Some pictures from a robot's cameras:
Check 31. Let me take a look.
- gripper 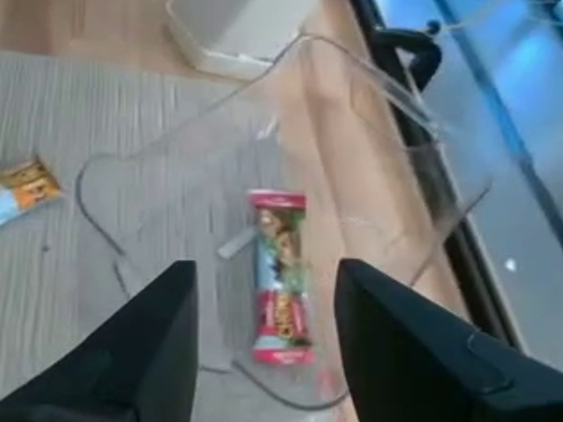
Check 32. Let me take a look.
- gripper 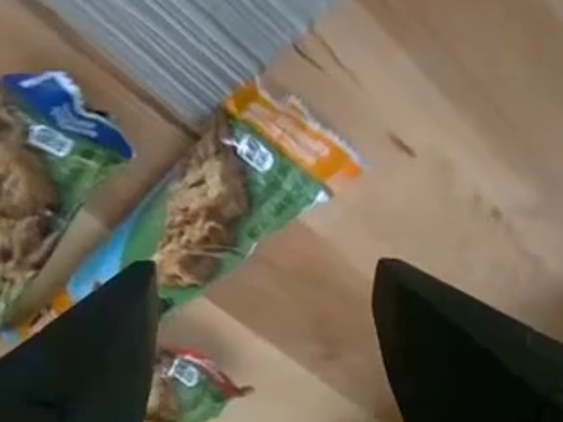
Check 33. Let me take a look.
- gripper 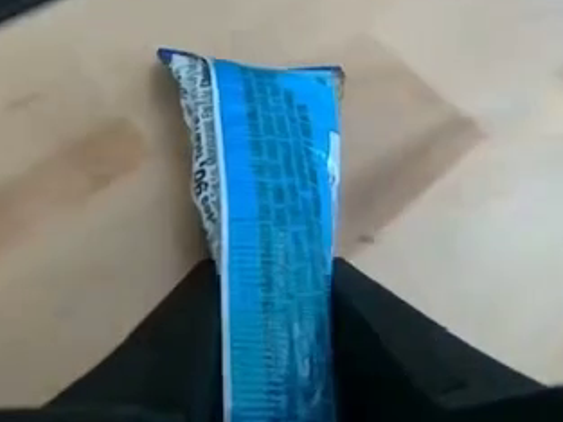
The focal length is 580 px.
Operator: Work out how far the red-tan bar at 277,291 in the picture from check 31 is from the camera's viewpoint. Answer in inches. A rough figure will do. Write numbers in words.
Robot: fifteen inches
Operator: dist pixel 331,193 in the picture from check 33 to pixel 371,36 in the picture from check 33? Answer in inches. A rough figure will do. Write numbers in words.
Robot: three inches
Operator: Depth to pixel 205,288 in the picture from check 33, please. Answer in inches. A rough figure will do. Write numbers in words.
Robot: four inches
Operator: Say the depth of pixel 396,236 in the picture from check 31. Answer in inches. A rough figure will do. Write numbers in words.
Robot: twenty inches
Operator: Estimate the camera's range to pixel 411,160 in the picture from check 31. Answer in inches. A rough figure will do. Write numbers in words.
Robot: twenty-two inches
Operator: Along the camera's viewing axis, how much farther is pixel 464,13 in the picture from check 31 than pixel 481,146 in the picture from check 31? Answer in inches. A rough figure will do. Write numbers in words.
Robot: twenty-four inches
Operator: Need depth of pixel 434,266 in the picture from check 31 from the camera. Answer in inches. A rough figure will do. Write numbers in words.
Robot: nineteen inches
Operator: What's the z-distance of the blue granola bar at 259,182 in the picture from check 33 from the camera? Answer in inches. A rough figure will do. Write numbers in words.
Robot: four inches
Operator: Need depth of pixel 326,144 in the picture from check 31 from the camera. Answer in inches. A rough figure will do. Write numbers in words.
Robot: twenty-one inches
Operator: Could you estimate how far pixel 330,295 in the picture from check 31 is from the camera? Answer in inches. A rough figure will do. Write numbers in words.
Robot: seventeen inches
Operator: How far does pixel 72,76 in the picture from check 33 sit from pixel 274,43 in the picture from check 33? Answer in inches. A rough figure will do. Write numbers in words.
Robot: two inches
